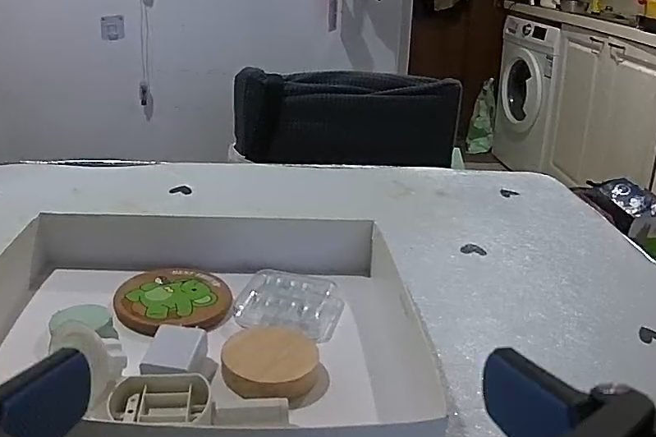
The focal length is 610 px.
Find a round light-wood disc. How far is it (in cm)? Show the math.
Pixel: (271, 360)
Edge pixels: (220, 359), (318, 365)
Apparent size = sqrt((318 - 220)**2 + (365 - 359)**2) = 98 px
True size ~ 6.6 cm
Depth = focal length * true size / apparent size = 610 * 6.6 / 98 = 41.1 cm
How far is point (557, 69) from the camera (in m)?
2.621
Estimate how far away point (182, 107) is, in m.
1.398
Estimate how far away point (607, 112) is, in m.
2.200
